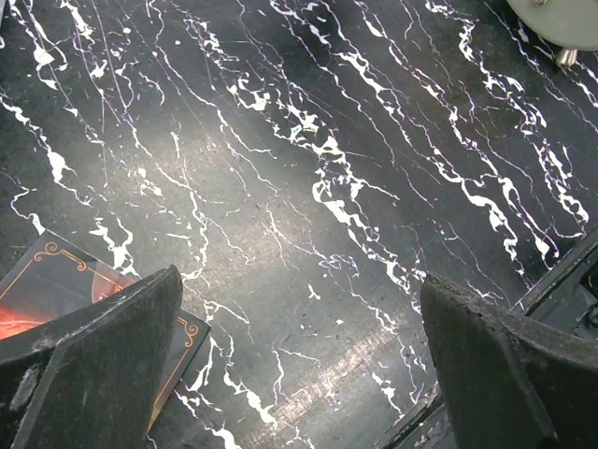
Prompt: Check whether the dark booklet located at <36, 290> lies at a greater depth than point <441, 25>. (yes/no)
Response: no

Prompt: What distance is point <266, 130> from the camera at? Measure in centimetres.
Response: about 40.0 cm

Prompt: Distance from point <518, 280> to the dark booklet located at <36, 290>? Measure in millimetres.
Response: about 438 mm

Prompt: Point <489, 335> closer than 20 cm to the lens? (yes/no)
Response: yes

